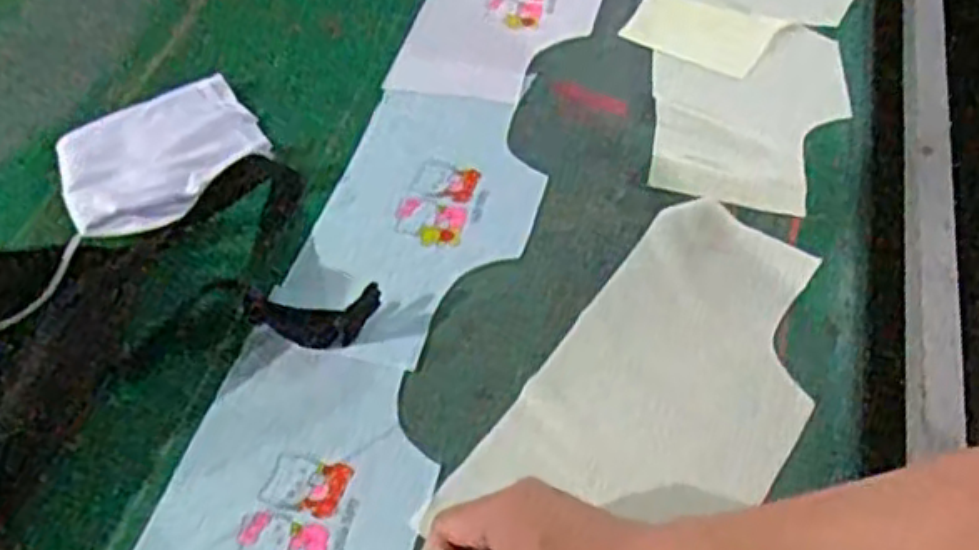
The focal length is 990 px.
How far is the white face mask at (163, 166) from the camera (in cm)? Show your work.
Edge pixels: (62, 200), (258, 121)
Real span ≈ 15.9 cm
Span in pixels = √((258 − 62)² + (200 − 121)²) = 211 px
Distance = focal length × real span ÷ span in pixels = 990 × 15.9 ÷ 211 = 74.6 cm
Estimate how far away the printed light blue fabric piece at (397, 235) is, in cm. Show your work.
Edge pixels: (491, 100), (348, 356)
Real span ≈ 21.7 cm
Span in pixels = √((491 − 348)² + (356 − 100)²) = 293 px
Distance = focal length × real span ÷ span in pixels = 990 × 21.7 ÷ 293 = 73.3 cm
